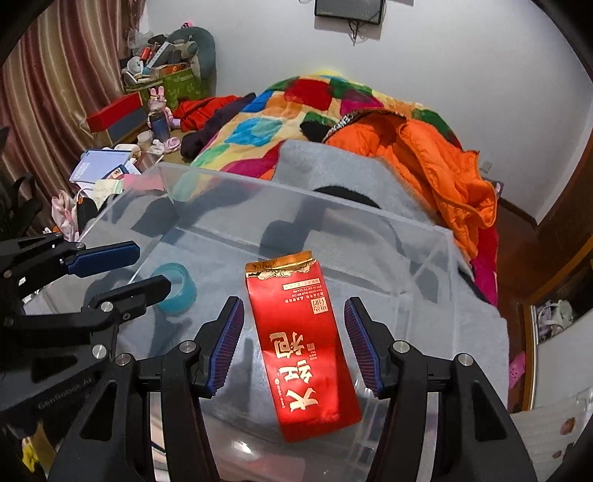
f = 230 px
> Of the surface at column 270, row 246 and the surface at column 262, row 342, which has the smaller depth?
The surface at column 262, row 342.
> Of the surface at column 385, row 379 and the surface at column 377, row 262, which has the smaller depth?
The surface at column 385, row 379.
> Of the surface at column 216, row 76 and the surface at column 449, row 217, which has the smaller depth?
The surface at column 449, row 217.
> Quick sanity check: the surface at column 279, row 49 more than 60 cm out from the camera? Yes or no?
Yes.
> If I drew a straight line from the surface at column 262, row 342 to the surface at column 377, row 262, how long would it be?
10.4 cm.
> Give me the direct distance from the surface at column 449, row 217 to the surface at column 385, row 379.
32.4 cm.
